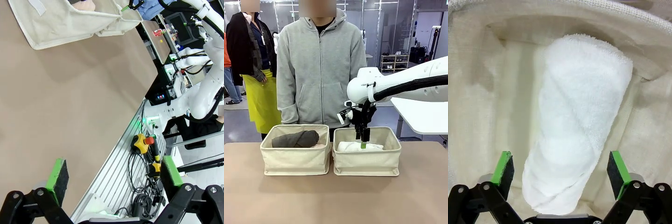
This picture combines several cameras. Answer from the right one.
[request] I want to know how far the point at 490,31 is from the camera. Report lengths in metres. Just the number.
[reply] 0.156
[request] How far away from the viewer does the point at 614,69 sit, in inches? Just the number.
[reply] 5.1
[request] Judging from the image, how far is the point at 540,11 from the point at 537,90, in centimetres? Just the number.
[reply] 11.3
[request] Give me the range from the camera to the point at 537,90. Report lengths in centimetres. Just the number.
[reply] 21.4
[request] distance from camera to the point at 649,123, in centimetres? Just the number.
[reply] 18.0
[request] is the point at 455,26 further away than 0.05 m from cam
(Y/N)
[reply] Y
